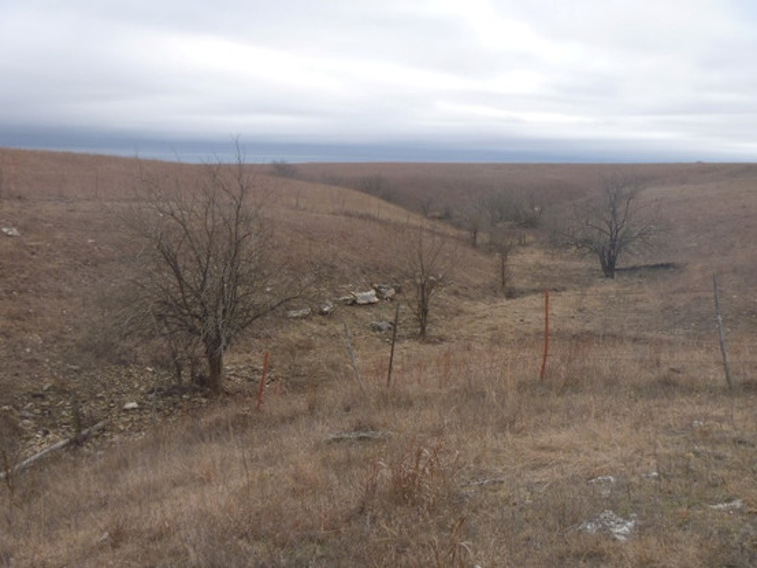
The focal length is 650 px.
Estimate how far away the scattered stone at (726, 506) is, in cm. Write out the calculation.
Edge pixels: (711, 509), (743, 502)
Physical span: about 25.4 cm
Span in the image = sqrt((743 - 711)^2 + (509 - 502)^2) = 33 px
Depth = focal length * physical span / span in the image = 650 * 25.4 / 33 = 500.3 cm
